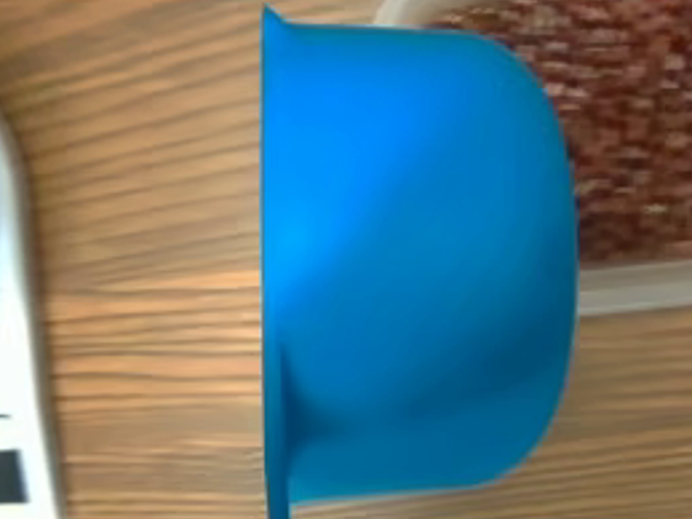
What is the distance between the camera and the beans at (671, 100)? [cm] 29.3 centimeters
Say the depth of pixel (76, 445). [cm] 35.9 centimeters
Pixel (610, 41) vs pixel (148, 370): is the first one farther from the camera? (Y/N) N
